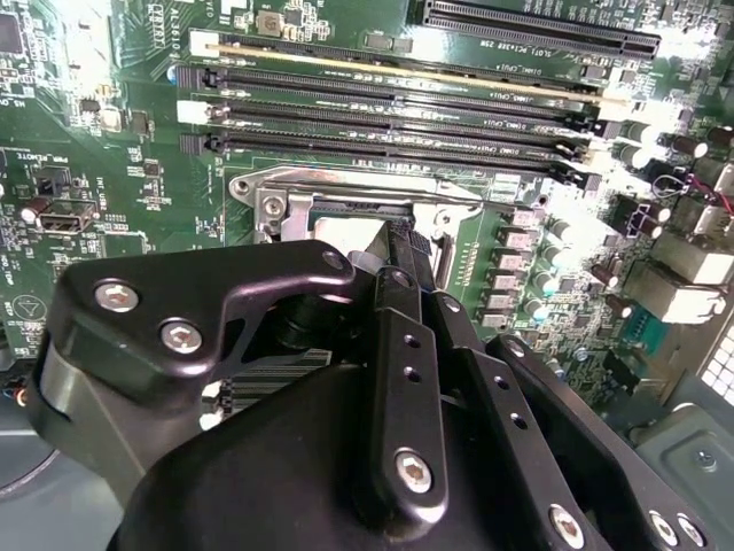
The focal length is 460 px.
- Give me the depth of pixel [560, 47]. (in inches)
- 6.3 in
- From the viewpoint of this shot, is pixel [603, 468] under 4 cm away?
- no
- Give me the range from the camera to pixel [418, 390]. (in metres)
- 0.081 m
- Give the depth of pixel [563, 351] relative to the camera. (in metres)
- 0.241 m
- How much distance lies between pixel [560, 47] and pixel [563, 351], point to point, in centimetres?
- 15.1 cm
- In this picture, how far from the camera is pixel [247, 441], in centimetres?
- 6.6 cm
